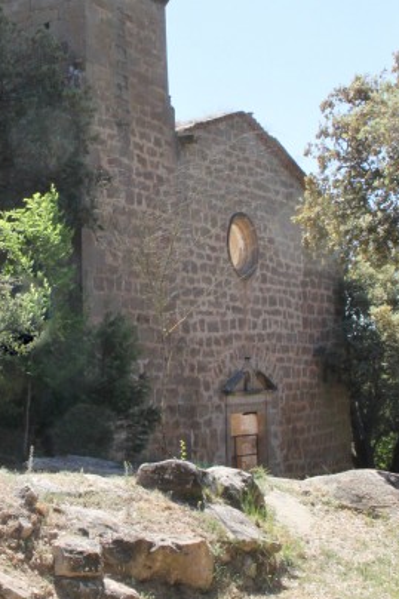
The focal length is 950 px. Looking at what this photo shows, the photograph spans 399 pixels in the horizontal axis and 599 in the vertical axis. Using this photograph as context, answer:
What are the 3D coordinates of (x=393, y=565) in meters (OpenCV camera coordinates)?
(1.81, 2.49, 9.27)

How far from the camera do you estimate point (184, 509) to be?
26.9ft

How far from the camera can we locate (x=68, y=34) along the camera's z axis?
14.5m

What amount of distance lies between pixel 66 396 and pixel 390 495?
13.0ft

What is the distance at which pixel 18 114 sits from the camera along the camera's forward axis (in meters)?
13.2

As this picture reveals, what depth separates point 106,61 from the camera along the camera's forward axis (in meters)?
14.7

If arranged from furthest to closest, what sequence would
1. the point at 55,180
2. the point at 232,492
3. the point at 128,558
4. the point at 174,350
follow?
the point at 174,350, the point at 55,180, the point at 232,492, the point at 128,558

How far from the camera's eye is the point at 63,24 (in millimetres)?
14553

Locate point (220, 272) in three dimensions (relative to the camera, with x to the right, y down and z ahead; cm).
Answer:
(37, -50, 1714)

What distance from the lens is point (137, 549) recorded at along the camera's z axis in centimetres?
709

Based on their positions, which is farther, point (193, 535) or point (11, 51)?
point (11, 51)

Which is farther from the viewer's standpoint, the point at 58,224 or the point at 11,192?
the point at 11,192

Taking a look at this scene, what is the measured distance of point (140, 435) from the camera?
12903 millimetres

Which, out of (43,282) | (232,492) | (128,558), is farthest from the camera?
(43,282)

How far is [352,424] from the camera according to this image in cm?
2174

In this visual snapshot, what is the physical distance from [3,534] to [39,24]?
1025 centimetres

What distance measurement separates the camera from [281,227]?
19.2 meters

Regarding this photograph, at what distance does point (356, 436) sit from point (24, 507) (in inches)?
614

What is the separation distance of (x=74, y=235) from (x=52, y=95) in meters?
2.04

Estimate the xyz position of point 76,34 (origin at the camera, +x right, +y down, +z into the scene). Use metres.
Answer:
(-1.91, -4.13, 14.44)

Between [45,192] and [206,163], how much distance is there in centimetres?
444

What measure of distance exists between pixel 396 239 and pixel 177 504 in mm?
5795

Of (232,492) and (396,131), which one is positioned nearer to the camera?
(232,492)
